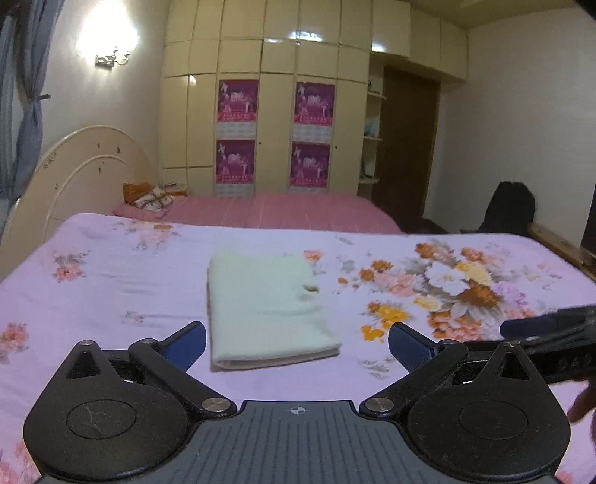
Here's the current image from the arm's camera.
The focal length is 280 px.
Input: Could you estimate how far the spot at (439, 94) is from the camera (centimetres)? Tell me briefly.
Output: Approximately 291 cm.
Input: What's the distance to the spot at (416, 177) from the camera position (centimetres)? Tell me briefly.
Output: Approximately 343 cm.
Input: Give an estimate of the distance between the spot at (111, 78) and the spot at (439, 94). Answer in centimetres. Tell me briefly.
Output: About 370 cm apart.
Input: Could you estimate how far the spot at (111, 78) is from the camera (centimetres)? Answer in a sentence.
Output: It's about 125 cm away.
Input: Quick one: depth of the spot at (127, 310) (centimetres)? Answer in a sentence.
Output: The camera is 44 cm from the spot at (127, 310).
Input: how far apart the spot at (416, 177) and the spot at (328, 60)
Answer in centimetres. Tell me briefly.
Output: Around 196 cm.
